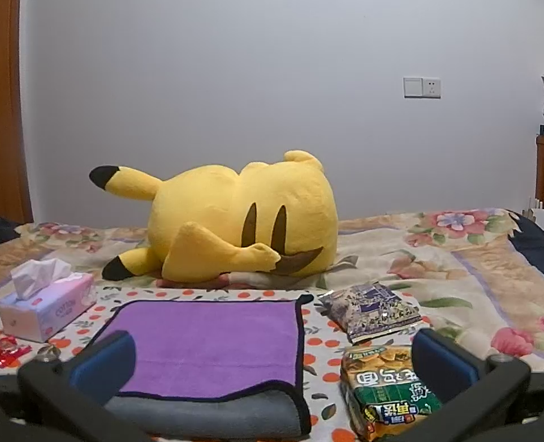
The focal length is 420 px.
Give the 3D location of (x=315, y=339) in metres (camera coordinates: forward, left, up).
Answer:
(0.540, -0.058, -0.158)

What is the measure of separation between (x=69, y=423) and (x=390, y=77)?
1853 millimetres

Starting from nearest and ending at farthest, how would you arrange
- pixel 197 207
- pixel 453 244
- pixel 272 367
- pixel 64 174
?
pixel 272 367
pixel 197 207
pixel 453 244
pixel 64 174

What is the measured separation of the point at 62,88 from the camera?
6.030ft

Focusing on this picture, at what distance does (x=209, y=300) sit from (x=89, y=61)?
1641 mm

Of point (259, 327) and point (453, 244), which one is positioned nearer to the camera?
point (259, 327)

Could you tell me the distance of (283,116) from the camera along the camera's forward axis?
5.871 ft

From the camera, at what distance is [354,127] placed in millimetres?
1771

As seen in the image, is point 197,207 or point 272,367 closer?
point 272,367

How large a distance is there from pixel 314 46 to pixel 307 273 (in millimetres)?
1252

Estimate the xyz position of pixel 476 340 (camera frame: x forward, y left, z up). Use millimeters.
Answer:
(514, -283, -163)

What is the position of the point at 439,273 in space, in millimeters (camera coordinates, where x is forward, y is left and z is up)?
(784, -334, -103)

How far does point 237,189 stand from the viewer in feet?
2.688

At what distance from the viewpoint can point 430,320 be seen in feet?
1.880

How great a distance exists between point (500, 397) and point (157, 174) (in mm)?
1936

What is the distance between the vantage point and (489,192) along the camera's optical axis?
176.6 centimetres

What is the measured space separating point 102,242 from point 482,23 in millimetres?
1793

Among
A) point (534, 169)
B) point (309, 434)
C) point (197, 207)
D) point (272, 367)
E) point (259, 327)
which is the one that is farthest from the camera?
point (534, 169)

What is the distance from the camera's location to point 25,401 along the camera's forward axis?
0.075 meters

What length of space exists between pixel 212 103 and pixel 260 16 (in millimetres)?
447

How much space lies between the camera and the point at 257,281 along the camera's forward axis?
801 mm

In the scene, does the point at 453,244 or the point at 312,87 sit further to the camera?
the point at 312,87

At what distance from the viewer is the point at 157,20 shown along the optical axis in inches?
68.01
